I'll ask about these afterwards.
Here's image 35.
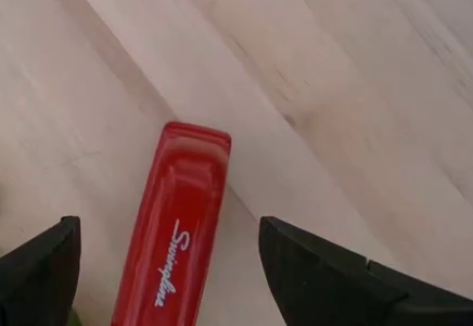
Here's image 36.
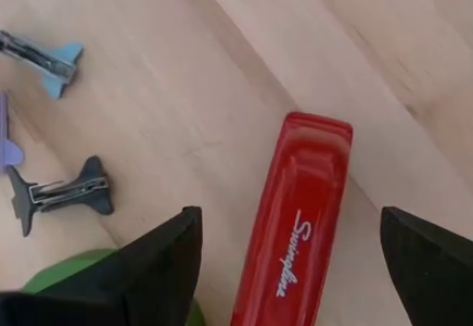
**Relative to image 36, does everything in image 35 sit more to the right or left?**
left

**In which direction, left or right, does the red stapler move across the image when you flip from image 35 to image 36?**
right

